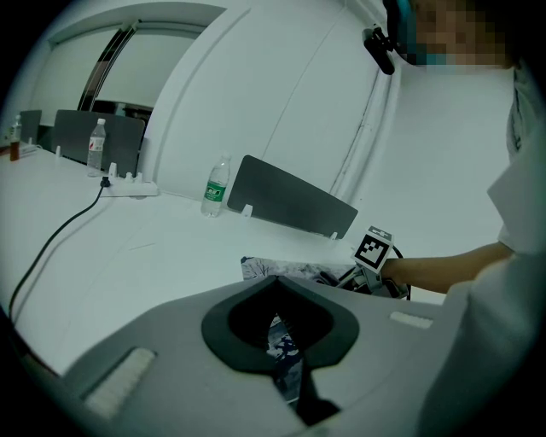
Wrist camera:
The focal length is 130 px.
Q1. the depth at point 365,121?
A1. Point 365,121 is at a depth of 64.1 centimetres.

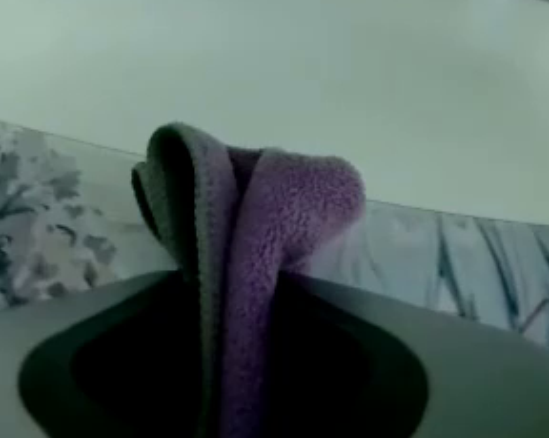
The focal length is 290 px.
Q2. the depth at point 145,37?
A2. Point 145,37 is at a depth of 16.9 centimetres.

